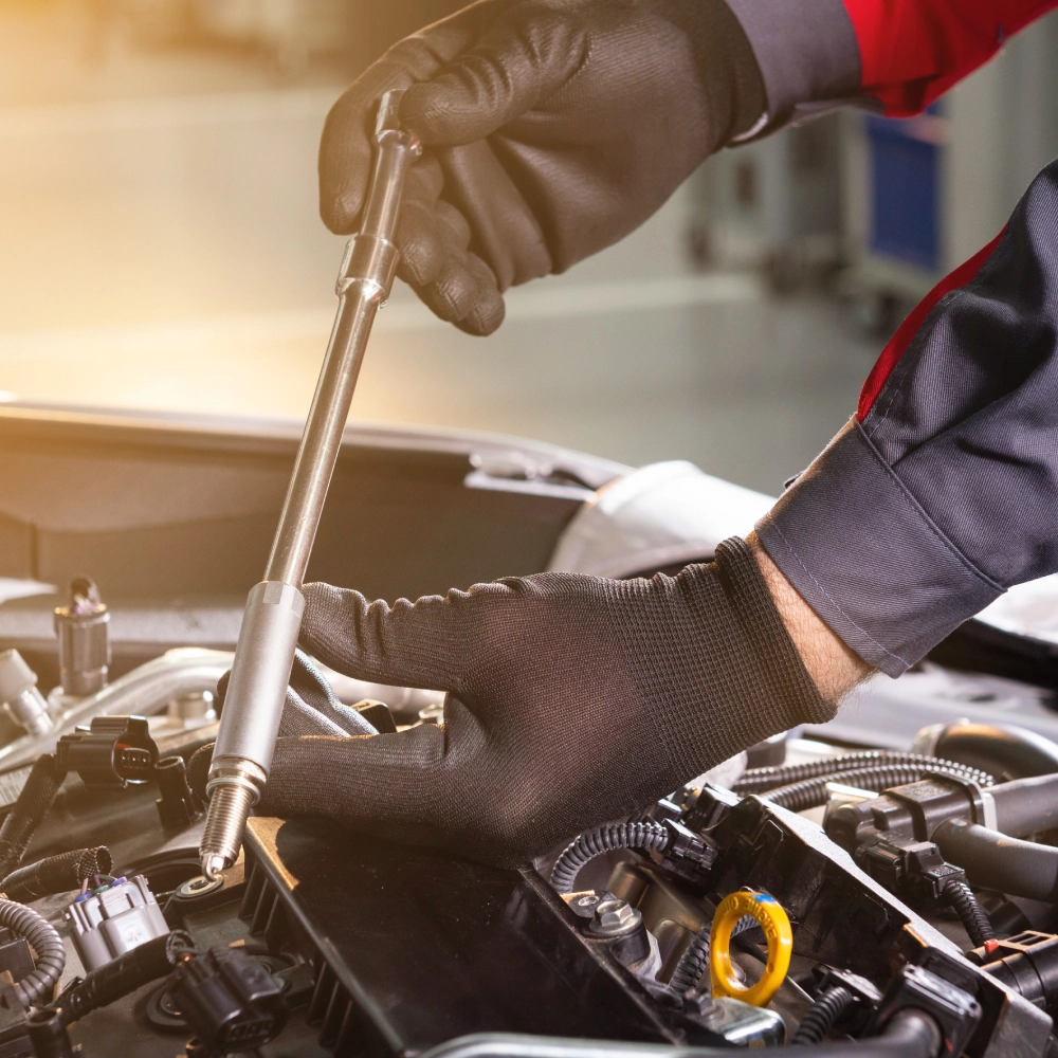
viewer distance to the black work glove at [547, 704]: 29.2 inches
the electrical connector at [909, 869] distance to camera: 29.7 inches
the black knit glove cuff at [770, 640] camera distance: 29.6 inches
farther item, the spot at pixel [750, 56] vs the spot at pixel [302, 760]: the spot at pixel [750, 56]
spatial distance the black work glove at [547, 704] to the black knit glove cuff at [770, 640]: 3.6 inches
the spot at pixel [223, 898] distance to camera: 30.1 inches
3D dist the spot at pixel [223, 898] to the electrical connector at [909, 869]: 10.6 inches
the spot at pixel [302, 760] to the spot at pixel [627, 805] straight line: 5.1 inches
